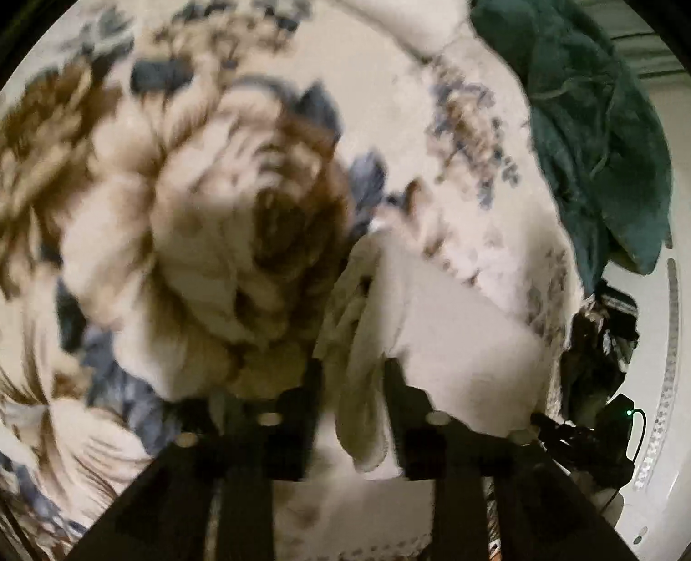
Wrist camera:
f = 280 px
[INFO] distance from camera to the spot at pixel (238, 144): 14.5 centimeters
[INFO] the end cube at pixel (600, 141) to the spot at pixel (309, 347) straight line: end cube not found
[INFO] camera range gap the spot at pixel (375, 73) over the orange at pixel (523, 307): not in this picture
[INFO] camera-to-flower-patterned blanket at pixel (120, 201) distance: 10.9 centimeters
